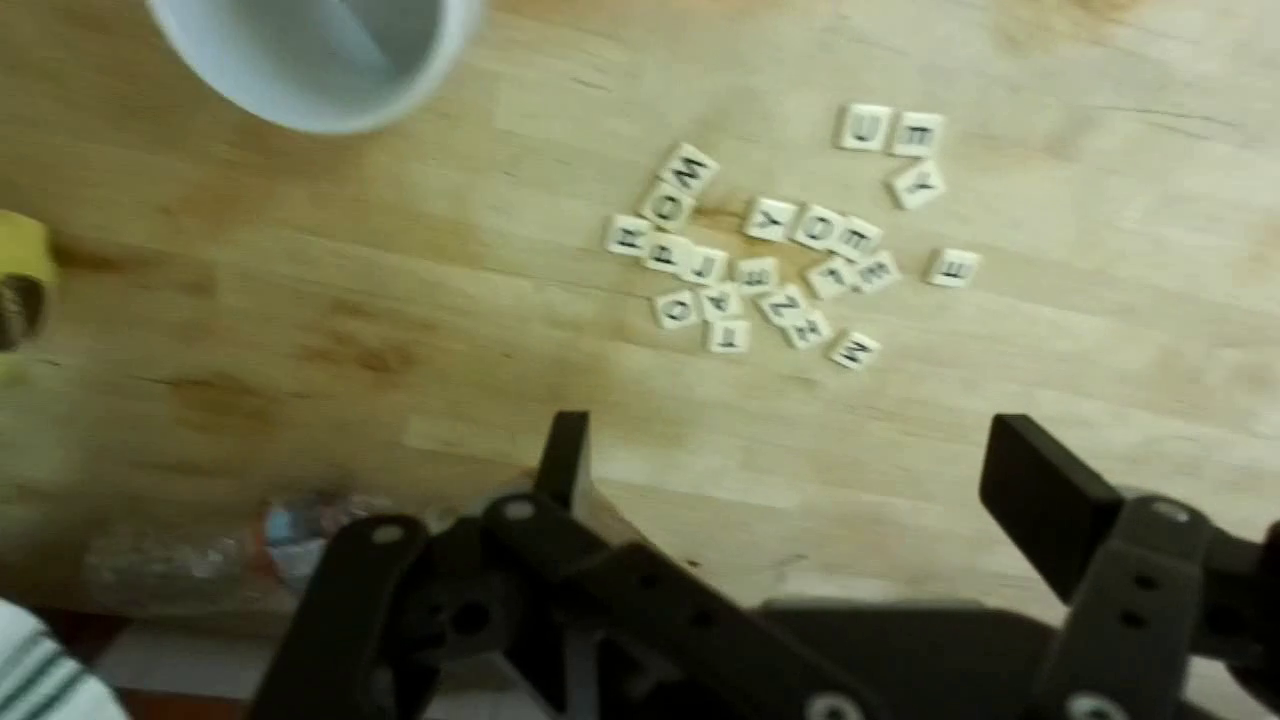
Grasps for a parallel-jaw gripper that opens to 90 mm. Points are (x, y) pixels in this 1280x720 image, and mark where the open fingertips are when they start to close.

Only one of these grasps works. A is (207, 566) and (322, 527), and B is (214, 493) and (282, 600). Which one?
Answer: B

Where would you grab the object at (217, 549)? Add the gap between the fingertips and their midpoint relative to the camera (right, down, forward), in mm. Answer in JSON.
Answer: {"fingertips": [[228, 498], [296, 591]], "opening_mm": 78, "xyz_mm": [-215, 105, 416]}

